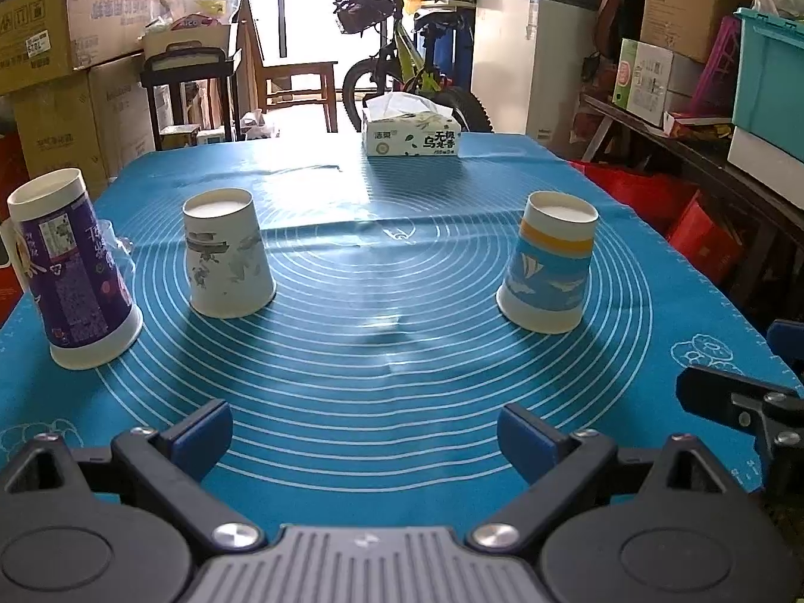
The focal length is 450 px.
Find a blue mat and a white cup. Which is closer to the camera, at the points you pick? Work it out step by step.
Blue mat: pixel (367, 388), depth ≈ 26.3 cm
White cup: pixel (228, 254), depth ≈ 29.2 cm
Compare the depths: 26.3 < 29.2
Closer to the camera: blue mat
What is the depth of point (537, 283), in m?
0.29
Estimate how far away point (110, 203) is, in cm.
49.6
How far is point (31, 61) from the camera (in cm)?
56.5
